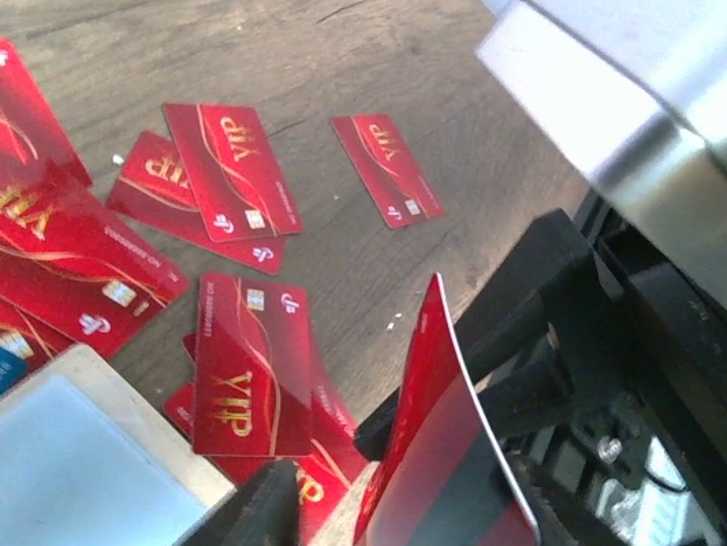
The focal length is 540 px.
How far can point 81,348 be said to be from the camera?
0.704 feet

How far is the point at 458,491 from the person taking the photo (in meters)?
0.08

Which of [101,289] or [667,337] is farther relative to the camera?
[101,289]

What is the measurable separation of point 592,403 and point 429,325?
0.08m

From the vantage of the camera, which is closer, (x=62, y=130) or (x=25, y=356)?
(x=25, y=356)

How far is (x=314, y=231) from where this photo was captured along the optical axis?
307 mm

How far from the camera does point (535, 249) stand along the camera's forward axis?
0.12 m

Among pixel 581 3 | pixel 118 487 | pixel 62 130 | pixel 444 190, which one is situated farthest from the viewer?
pixel 444 190

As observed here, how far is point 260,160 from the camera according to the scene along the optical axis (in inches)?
12.17

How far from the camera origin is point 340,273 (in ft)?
0.99

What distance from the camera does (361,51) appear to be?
0.41 m

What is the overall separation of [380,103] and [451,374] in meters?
0.33

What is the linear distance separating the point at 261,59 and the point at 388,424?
0.28 metres

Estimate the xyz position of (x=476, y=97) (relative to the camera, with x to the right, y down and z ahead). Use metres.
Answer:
(0.097, -0.150, 0.461)

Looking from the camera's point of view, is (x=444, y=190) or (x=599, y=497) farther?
(x=444, y=190)

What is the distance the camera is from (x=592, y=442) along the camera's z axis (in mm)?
325

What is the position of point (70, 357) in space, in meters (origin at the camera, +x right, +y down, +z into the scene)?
(-0.113, 0.033, 0.211)

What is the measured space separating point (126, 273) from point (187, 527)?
11.0 cm

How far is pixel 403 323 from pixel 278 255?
0.08 meters

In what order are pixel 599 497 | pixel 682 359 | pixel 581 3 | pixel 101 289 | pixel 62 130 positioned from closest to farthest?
pixel 581 3
pixel 682 359
pixel 101 289
pixel 62 130
pixel 599 497

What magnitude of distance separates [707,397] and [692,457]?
4.3 centimetres

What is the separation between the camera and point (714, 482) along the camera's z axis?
115 millimetres

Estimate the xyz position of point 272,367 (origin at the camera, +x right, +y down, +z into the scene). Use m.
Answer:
(-0.043, 0.044, 0.253)
